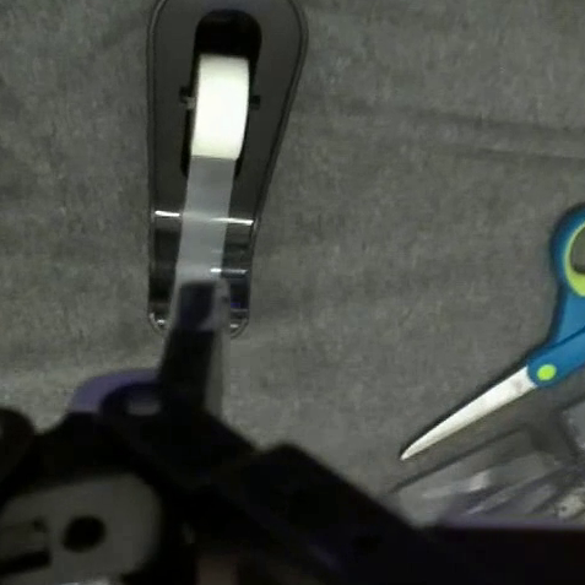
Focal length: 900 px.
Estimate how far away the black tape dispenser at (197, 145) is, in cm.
37.9
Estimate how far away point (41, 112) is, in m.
0.420
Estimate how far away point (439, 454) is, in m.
0.517
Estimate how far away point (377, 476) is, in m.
0.518
